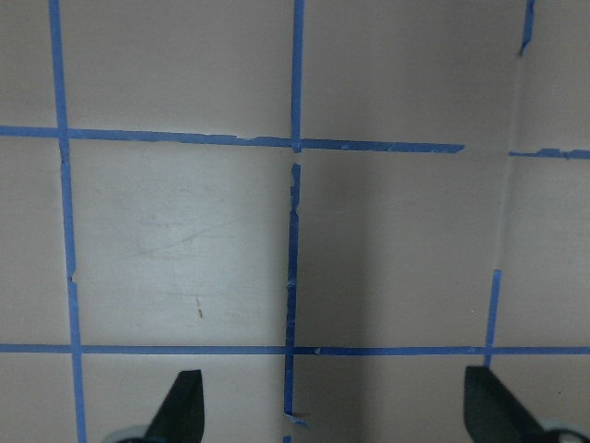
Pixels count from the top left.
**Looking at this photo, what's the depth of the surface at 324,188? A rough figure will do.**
Roughly 469 mm.

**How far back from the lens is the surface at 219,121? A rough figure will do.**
Roughly 448 mm.

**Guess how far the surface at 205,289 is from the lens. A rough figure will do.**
Roughly 481 mm.

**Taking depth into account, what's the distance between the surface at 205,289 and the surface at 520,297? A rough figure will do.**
Roughly 371 mm.

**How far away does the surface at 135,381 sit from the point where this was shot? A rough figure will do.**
Roughly 495 mm.

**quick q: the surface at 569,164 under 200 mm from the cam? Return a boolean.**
False

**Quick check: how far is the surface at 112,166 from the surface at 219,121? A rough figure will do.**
Roughly 123 mm.

